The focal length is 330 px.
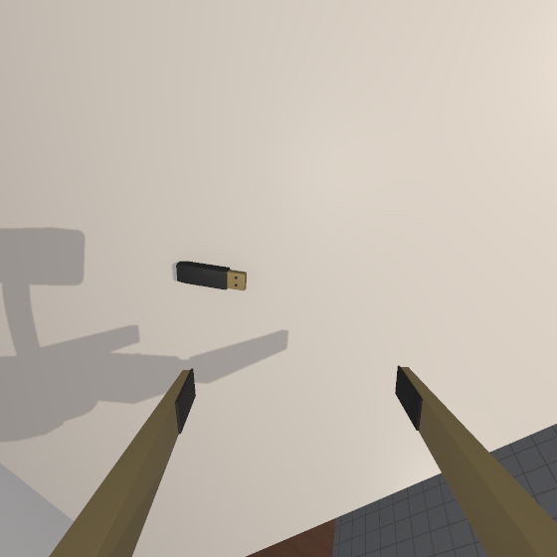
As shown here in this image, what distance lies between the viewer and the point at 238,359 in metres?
0.248

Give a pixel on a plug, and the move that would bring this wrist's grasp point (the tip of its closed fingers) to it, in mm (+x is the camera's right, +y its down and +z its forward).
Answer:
(211, 276), offset (-51, -45, 76)

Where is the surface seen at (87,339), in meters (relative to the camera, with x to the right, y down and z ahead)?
(-0.162, 0.052, 0.279)

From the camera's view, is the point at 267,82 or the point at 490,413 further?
the point at 490,413

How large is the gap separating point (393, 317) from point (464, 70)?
0.133 m

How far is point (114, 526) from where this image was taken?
0.073 m

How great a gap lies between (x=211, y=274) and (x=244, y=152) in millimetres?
78

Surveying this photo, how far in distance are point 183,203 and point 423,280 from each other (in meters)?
0.154

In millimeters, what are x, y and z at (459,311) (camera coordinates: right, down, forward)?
(106, 20, 194)

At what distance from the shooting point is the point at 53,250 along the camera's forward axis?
251 millimetres

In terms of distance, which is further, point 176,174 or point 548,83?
point 176,174

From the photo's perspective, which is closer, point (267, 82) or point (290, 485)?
point (267, 82)

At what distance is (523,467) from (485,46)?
577 mm

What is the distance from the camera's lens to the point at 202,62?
17.7 cm

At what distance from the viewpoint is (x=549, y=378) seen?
0.644 ft

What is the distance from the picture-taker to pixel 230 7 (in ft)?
0.540

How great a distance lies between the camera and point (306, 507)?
0.958 feet

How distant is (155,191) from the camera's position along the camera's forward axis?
21.2 centimetres
